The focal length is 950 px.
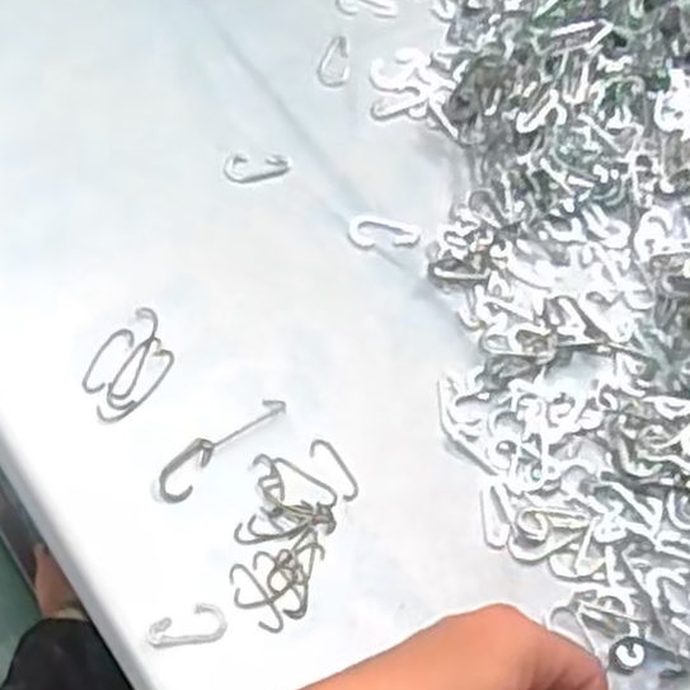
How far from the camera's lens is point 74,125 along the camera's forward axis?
1.807 feet

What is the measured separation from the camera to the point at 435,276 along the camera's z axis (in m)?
0.538

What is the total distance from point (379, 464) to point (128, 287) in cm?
16.0

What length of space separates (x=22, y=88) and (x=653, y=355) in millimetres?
378

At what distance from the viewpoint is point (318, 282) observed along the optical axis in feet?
1.716

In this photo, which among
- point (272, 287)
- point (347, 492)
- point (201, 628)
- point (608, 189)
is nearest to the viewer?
point (201, 628)

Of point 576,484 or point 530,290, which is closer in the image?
point 576,484

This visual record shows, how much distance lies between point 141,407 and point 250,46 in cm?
25.6

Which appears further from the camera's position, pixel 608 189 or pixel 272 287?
pixel 608 189

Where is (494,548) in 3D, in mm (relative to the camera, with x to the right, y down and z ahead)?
(71, 99, 465)

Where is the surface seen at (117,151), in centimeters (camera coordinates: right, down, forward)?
(-12.9, -10.6, 54.8)

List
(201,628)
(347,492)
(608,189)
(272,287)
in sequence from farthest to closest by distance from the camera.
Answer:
1. (608,189)
2. (272,287)
3. (347,492)
4. (201,628)

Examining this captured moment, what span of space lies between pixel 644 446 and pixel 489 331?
3.80 inches

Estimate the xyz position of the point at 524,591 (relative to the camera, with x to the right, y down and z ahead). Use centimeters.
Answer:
(8.4, 11.7, 45.5)

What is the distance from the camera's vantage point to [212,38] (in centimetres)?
60.9

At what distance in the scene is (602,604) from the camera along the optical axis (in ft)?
1.499

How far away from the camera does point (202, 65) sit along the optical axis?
1.958 feet

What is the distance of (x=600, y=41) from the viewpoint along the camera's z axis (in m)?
0.627

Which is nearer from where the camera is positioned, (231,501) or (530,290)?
(231,501)

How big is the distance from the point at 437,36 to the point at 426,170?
0.110 metres

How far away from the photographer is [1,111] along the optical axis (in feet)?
1.786

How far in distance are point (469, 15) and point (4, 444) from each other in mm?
400

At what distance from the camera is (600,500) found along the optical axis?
0.484m
